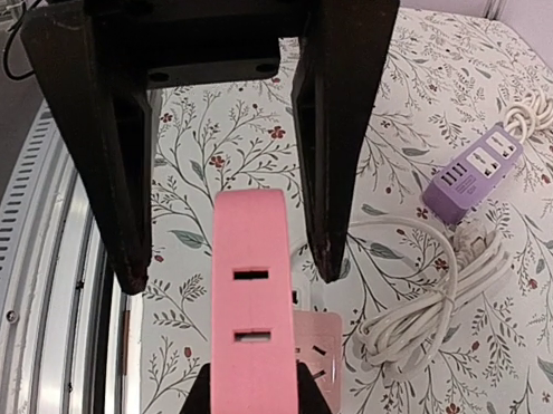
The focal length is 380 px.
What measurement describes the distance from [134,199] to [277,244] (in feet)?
0.182

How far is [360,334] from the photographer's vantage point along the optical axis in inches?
11.08

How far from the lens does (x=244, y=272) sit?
7.8 centimetres

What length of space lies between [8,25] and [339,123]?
794 mm

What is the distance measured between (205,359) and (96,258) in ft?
0.439

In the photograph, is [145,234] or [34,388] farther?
[34,388]

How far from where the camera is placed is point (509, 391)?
263mm

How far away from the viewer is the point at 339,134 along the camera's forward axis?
0.301 feet

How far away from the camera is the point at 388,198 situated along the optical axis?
0.374 metres

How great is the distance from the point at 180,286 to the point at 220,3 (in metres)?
0.255

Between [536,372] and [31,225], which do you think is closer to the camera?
[536,372]

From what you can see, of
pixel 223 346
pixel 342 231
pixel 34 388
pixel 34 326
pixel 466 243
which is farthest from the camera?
pixel 466 243

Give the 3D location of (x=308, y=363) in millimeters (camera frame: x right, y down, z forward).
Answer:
(18, 83, 191)

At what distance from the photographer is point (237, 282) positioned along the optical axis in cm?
7.6

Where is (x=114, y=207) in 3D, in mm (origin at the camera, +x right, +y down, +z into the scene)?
(-41, 0, 90)

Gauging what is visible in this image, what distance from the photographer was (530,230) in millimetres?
360

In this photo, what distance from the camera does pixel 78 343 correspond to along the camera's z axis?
0.267 metres

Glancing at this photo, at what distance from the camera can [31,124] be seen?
0.402 m

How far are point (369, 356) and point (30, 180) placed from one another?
375 mm

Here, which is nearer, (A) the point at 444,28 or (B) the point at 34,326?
(B) the point at 34,326

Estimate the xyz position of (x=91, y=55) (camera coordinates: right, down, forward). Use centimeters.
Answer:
(-4.4, -3.6, 7.8)

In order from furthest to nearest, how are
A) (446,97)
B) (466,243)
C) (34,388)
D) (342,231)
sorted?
(446,97) > (466,243) > (34,388) > (342,231)

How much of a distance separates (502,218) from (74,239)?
1.434 feet
